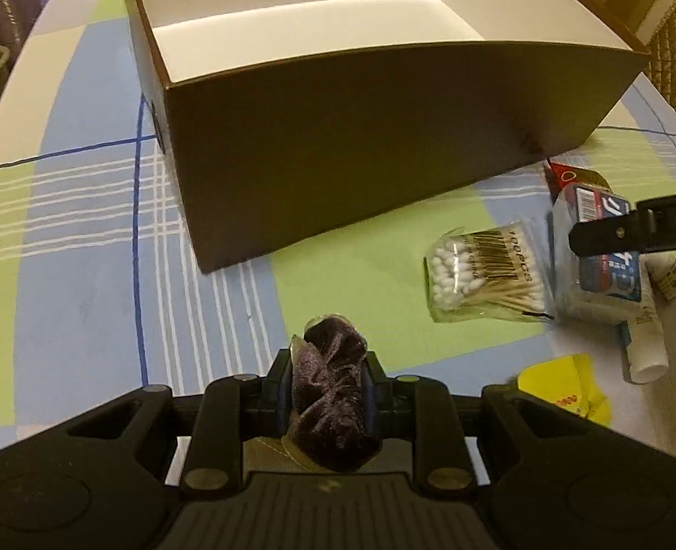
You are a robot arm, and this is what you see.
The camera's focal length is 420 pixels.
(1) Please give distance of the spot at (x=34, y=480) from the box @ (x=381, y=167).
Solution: Roughly 184 mm.
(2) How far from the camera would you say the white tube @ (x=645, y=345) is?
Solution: Roughly 205 mm.
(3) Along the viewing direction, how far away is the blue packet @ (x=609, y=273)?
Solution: Roughly 206 mm.
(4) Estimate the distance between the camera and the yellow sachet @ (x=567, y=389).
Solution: Roughly 182 mm.
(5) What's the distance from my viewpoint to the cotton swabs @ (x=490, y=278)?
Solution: Roughly 204 mm.
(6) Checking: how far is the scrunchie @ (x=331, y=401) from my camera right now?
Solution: Roughly 133 mm.
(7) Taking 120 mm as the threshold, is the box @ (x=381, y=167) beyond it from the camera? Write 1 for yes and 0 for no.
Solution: 1
